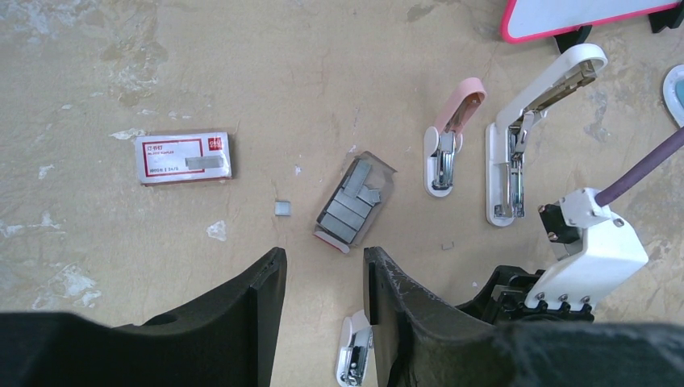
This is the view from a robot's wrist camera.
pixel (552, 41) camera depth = 15 inches
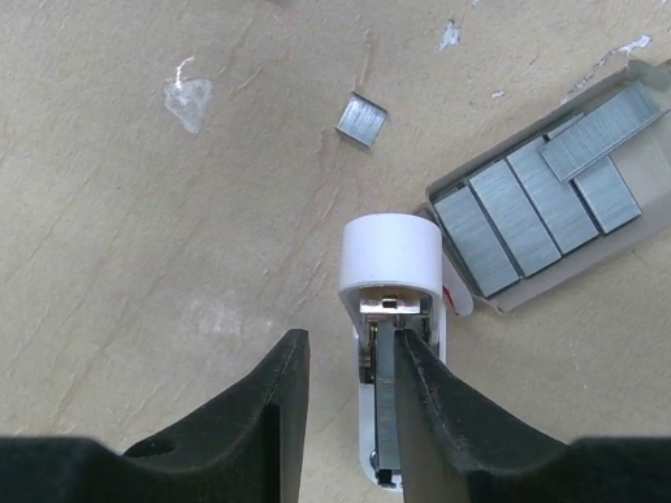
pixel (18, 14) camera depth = 8 inches
